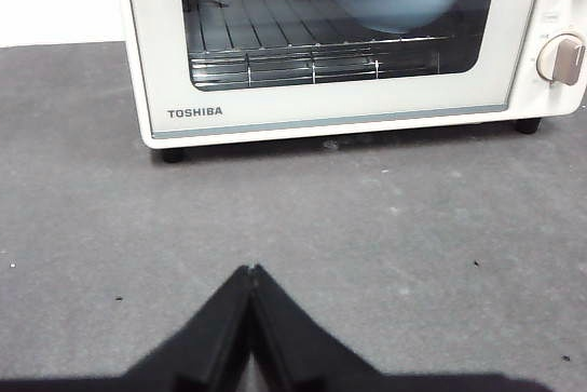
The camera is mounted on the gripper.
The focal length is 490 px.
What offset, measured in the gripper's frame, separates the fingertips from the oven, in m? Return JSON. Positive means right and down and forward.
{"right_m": 0.124, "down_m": -0.049, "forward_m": 0.272}
